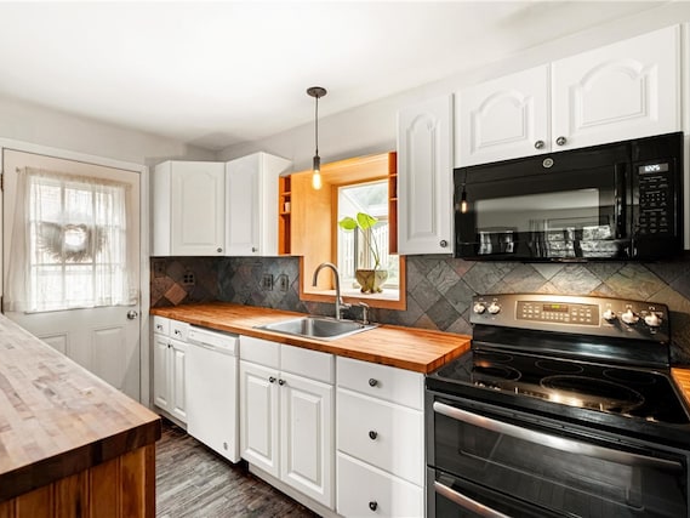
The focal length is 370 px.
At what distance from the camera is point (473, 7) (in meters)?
1.56

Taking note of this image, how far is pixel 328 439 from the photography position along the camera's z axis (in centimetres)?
178

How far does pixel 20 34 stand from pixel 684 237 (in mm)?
2907

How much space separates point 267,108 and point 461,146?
1497 mm

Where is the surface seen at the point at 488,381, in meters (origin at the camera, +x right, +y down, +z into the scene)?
(0.54, 0.46, 1.38)

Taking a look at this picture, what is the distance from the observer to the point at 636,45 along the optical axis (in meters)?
1.32

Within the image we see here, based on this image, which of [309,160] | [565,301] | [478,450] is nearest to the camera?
[478,450]

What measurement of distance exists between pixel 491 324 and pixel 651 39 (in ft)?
4.14

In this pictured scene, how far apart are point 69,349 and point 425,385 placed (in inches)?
104

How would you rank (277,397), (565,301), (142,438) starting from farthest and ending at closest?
(277,397) > (565,301) > (142,438)

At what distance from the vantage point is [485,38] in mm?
1779

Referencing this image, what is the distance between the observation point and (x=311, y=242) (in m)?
2.78

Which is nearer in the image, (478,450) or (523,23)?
(478,450)

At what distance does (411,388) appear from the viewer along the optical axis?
1508mm

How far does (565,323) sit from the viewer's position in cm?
162

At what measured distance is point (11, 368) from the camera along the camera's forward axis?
1091 millimetres

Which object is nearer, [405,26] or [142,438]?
[142,438]

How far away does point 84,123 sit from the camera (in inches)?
110

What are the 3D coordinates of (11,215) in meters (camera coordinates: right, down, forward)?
(-2.19, -0.29, 2.45)

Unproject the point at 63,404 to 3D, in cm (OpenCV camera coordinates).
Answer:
(-64, 33, 85)

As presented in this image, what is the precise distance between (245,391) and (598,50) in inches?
92.0

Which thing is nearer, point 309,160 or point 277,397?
point 277,397

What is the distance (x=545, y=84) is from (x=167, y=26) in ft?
5.46
